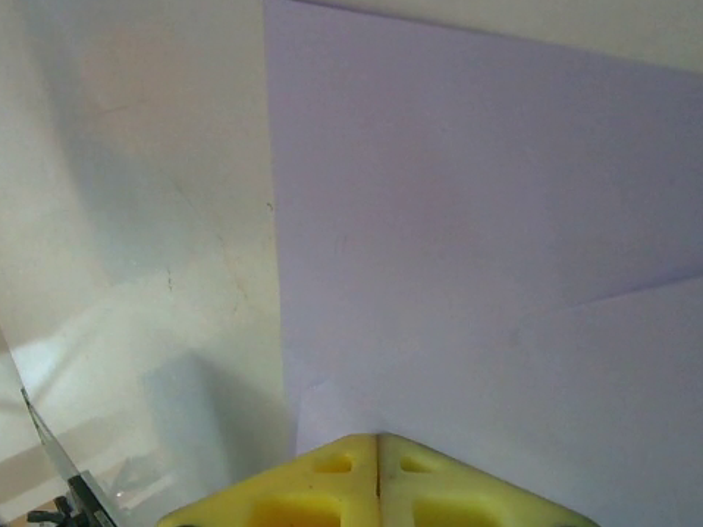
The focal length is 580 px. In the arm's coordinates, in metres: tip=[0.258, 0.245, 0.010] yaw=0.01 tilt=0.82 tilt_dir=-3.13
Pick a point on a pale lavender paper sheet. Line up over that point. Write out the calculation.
Pale lavender paper sheet: pixel (512, 216)
Where the gripper would land: (390, 455)
Error right in the picture ≈ 0.018 m
Error up in the picture ≈ 0.048 m
Picture right, in the arm's axes = (cos(yaw), sin(yaw)) = (cos(0.01), sin(0.01)) = (1.000, 0.010)
Picture up, in the arm's axes = (-sin(yaw), cos(yaw)) = (-0.010, 1.000)
Move = error right × picture right + error up × picture up = 0.018 × (1.000, 0.010) + 0.048 × (-0.010, 1.000) = (0.018, 0.048) m
Target = tip + move = (0.258, 0.245) + (0.018, 0.048) = (0.276, 0.293) m
Length of the move = √(0.018² + 0.048²) = 0.051 m
Lined up before moving (within 0.02 m)? 0.051 ≥ 0.02, so no
